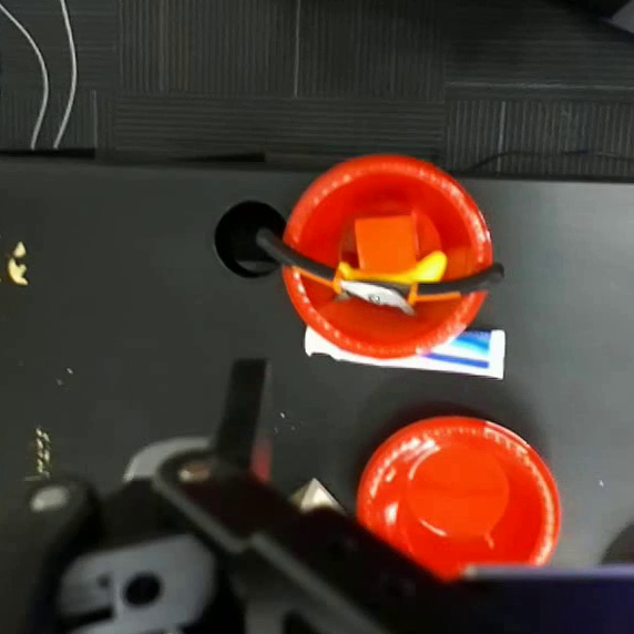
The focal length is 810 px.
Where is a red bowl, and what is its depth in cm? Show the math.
Location: (457, 492)
Edges: (384, 443), (551, 555)
Size in pixels = sqrt((551 - 384)**2 + (555 - 443)**2) = 201 px
True size ~ 17.4 cm
Depth = focal length * true size / size in pixels = 810 * 17.4 / 201 = 70.1 cm
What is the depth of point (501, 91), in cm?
143.0
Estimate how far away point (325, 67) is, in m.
1.471
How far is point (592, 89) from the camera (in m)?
1.405
